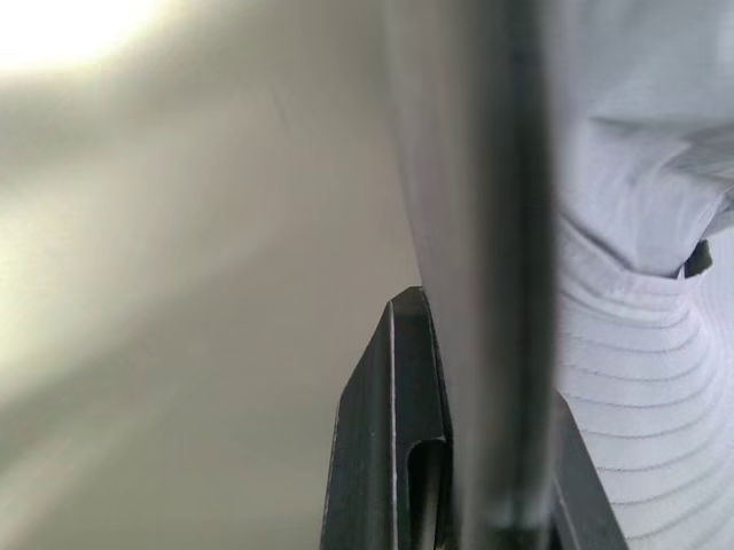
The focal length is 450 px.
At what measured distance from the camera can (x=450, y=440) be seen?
0.060 meters

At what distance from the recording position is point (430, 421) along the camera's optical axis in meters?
0.061

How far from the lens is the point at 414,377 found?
0.216ft

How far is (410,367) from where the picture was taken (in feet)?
0.220

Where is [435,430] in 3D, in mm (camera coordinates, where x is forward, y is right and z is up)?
(60, 10, -21)

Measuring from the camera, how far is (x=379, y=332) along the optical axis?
0.241 ft

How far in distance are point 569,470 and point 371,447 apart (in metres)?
0.026

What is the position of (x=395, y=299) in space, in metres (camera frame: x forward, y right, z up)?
(0.078, 0.006, -0.004)

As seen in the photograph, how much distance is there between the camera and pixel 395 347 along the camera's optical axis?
70 mm

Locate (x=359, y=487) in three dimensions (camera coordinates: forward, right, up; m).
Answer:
(0.056, 0.000, -0.026)

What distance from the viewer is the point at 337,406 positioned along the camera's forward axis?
0.069 meters

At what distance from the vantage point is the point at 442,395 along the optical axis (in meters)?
0.064

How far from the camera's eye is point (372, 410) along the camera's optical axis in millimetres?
63
